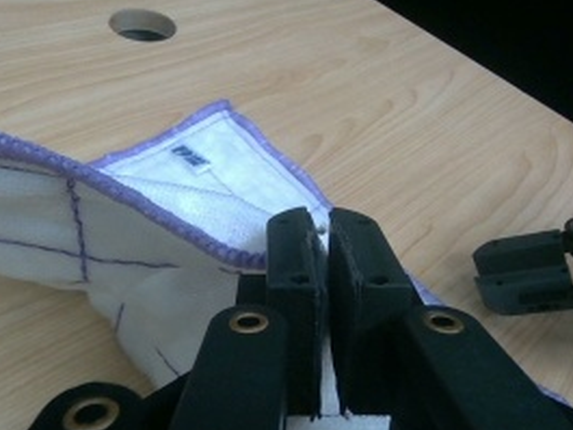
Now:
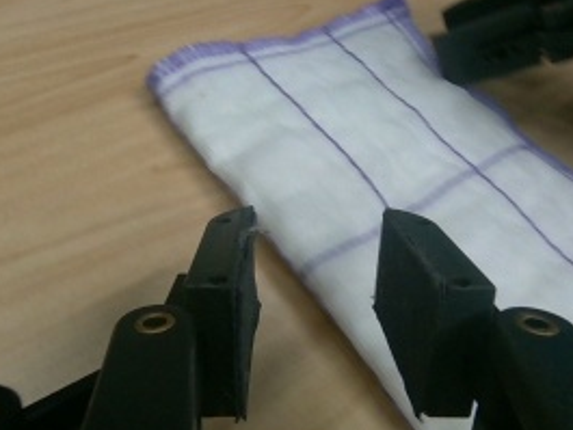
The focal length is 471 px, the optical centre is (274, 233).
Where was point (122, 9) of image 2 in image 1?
[20, 131]
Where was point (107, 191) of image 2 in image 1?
out of view
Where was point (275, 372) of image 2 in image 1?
hidden
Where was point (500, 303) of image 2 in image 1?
hidden
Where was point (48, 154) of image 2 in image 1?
out of view
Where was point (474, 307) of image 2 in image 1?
on the gripper
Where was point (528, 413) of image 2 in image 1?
on the gripper
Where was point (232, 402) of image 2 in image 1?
on the gripper
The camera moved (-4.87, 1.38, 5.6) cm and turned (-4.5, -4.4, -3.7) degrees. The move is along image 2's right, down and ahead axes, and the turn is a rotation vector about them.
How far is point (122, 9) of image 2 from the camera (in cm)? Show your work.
Same point in image 1: (20, 131)
Lens distortion: small
With the camera's turn undone = (20, 131) rotated by (4.5, 4.4, 3.7) degrees = (68, 81)
Disparity in y = 81 − 9 = 72 px
Pixels from centre = 81 − 233 = -152 px
Depth = (focal length × move down − pixels from centre × move ahead) ÷ disparity = (471 × 1.38 − (-152) × 5.6) ÷ 72 = (649.98 − (-851.2)) ÷ 72 = 1501.18 ÷ 72 = 20.8 cm
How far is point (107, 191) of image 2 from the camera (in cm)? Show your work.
Same point in image 1: out of view, so can't triangulate
Depth ≈ 15.2 cm
